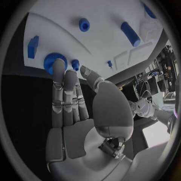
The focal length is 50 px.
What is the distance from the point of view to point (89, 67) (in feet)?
0.57

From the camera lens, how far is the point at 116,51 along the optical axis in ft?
0.39

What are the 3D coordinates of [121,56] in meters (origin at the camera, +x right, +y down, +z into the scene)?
(0.110, -0.092, 0.139)

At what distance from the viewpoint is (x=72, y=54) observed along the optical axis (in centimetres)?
10.5

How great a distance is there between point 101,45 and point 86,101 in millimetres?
912

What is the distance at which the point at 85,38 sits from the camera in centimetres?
7.2

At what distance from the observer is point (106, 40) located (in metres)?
0.08

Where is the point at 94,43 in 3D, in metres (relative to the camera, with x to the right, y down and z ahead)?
(0.011, -0.078, 0.087)

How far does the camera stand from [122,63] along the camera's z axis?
0.18 metres

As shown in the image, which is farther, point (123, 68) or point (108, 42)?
point (123, 68)

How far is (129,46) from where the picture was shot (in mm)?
104

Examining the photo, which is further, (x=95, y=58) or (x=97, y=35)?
(x=95, y=58)

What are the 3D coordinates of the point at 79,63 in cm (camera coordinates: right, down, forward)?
(-2.8, -6.4, 13.9)

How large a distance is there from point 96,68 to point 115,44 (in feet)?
0.34

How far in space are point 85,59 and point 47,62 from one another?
0.313 ft

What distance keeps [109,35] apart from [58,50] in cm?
10.3

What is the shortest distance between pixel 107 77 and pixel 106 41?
25.3 cm

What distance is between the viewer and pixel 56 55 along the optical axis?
8.4cm

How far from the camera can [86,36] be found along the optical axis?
2.75 inches

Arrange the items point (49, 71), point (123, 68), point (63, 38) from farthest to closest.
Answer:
1. point (123, 68)
2. point (49, 71)
3. point (63, 38)

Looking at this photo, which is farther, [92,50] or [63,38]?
[92,50]

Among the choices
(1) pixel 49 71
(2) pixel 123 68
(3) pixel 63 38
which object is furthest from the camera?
(2) pixel 123 68

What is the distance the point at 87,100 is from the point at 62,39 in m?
0.96
